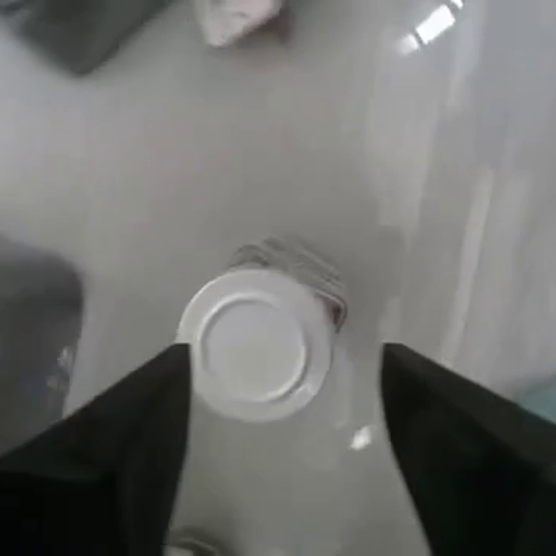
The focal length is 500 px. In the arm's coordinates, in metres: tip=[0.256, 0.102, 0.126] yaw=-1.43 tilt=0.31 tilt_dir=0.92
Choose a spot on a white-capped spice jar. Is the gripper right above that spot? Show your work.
White-capped spice jar: pixel (246, 343)
Spot straight below the gripper: (306, 341)
Error right in the image ≈ -0.016 m
Error up in the image ≈ -0.001 m
Image right, in the arm's axes = (cos(yaw), sin(yaw)) = (cos(-1.43), sin(-1.43)) = (0.140, -0.990)
Image up, in the arm's axes = (-sin(yaw), cos(yaw)) = (0.990, 0.140)
Move = error right × image right + error up × image up = -0.016 × (0.140, -0.990) + (-0.001) × (0.990, 0.140) = (-0.003, 0.016) m
New position = tip + move = (0.256, 0.102) + (-0.003, 0.016) = (0.253, 0.118) m
Length of the move = √((-0.003)² + 0.016²) = 0.016 m
Lined up (within 0.02 m)? 0.016 < 0.02, so yes
